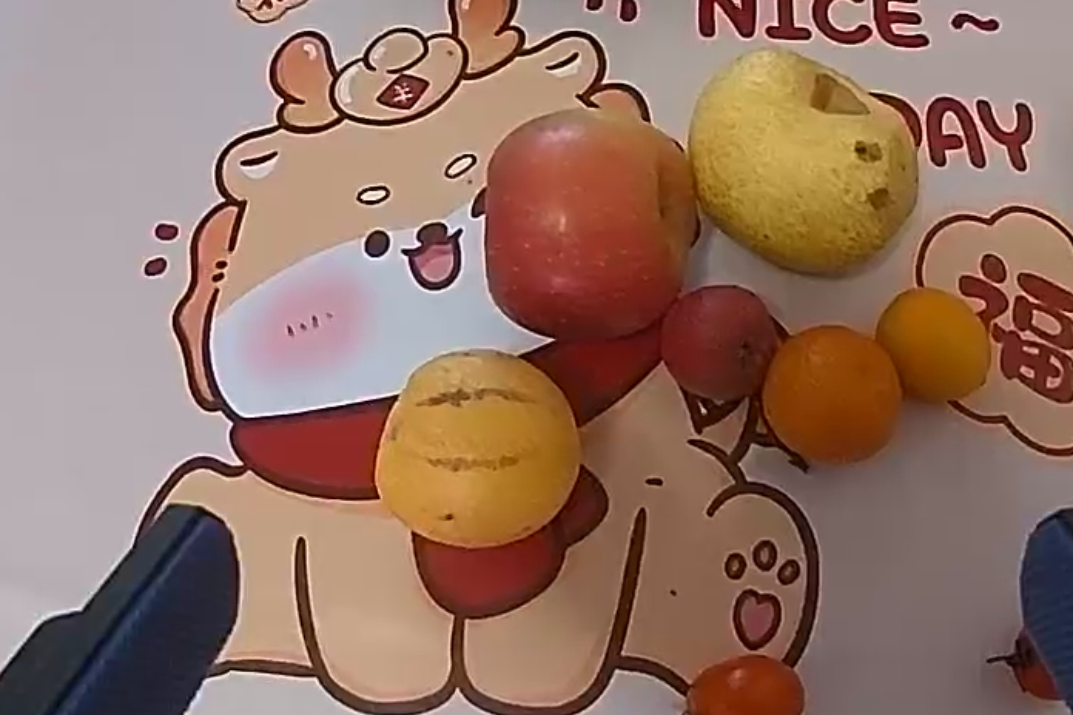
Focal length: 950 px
(1) Which border of the frame, right or left, lies furthest from the yellow melon-like fruit near (799, 161)?
Solution: left
(2) To approach the yellow melon-like fruit near (799, 161), should a gripper at the image's centre head left or right in the picture?
Solution: right
